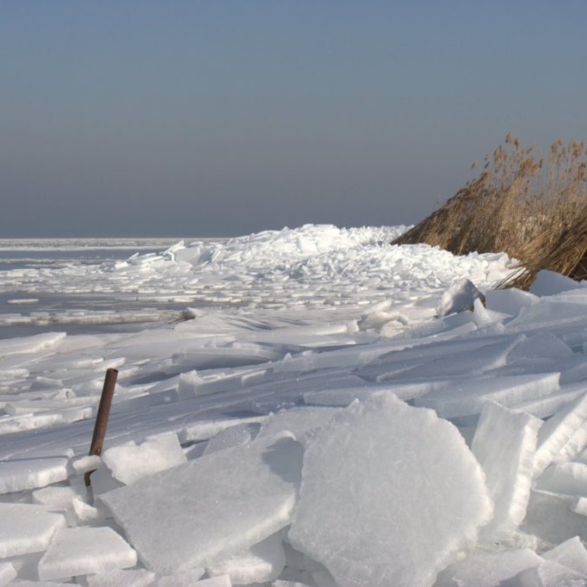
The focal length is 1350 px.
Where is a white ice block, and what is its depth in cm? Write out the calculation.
Pixel: (209, 503)
Endpoints: (128, 535), (300, 466)
Size in the image = sqrt((300 - 128)**2 + (535 - 466)**2) = 185 px
Actual size ~ 67.7 cm
Depth = focal length * actual size / size in the image = 1350 * 67.7 / 185 = 494.0 cm
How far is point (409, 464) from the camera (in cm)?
485.9
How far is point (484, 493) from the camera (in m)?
4.74
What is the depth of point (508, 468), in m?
4.86
